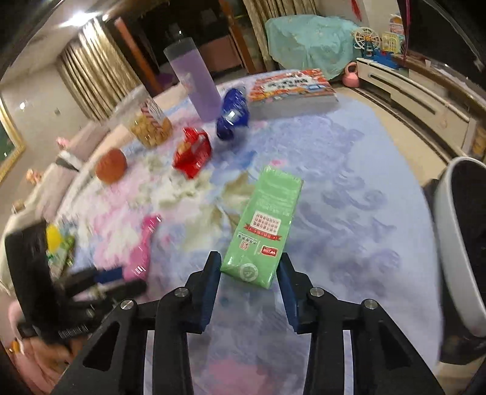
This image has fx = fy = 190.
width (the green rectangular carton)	3 centimetres
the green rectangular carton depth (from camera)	11 centimetres
